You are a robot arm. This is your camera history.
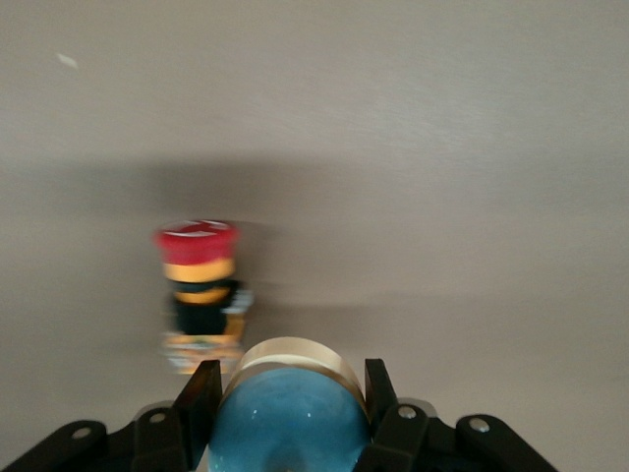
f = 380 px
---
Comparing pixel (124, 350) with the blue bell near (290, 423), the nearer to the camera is the blue bell near (290, 423).
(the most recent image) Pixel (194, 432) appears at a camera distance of 4.8 in.
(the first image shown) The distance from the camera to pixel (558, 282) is 8.6 in.
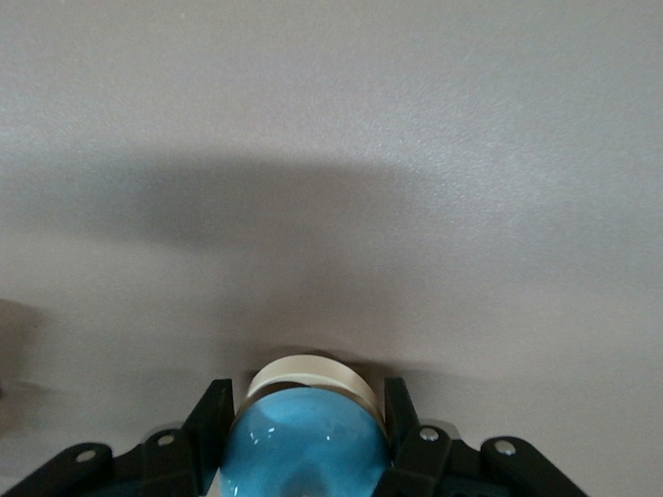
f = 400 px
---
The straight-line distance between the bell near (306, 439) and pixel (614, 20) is 6.7 in.
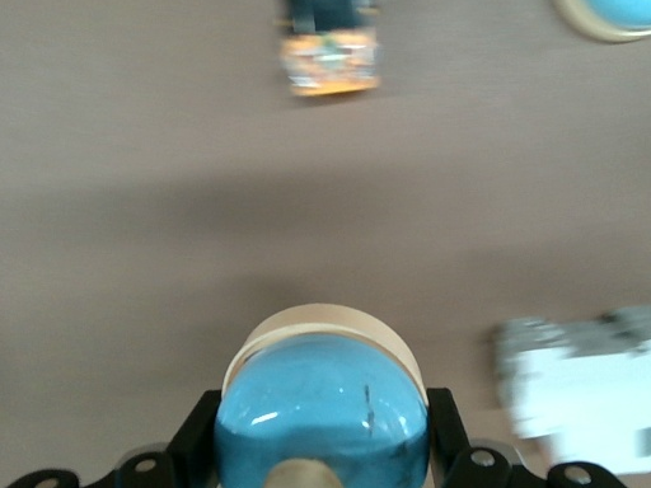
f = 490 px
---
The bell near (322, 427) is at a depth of 4.7 in.
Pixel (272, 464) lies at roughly 4.8 in from the camera.
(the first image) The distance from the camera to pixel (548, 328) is 8.8 in.
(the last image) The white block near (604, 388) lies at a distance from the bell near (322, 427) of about 5.9 in.
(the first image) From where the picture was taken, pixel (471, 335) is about 8.9 in away.
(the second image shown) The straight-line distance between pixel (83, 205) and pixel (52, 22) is 2.5 in.
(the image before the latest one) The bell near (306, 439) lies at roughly 4.8 in from the camera.
